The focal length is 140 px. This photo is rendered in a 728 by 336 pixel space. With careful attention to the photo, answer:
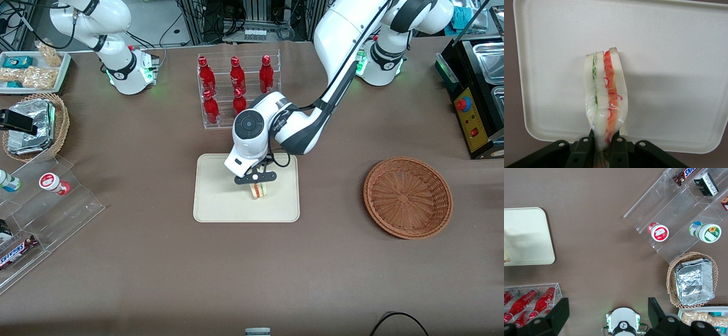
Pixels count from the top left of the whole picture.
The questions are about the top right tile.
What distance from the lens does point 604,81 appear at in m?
0.146

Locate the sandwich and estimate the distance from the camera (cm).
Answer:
[606,98], 13.6 cm

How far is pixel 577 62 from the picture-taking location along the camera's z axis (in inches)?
9.29

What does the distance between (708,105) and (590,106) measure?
23.3 centimetres

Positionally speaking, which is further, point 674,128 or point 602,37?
point 674,128

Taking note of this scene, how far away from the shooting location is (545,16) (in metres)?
0.217

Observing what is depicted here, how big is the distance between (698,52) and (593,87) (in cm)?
19.4

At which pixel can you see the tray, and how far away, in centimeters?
(671, 52), 22.9 centimeters

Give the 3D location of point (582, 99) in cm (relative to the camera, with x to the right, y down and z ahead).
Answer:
(-6.4, 2.6, 25.4)

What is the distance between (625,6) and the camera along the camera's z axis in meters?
0.211

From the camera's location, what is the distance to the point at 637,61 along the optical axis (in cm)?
23.4

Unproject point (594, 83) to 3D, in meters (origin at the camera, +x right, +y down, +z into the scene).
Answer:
(-0.024, -0.003, 0.146)

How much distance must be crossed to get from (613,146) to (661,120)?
0.590 ft

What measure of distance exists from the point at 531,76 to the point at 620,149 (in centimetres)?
22.2

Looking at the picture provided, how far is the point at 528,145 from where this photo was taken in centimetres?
28.5

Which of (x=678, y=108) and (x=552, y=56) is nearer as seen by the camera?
(x=552, y=56)

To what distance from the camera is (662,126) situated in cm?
26.7

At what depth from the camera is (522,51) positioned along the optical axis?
0.757 ft

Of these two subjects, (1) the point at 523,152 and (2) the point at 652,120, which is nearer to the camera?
(2) the point at 652,120
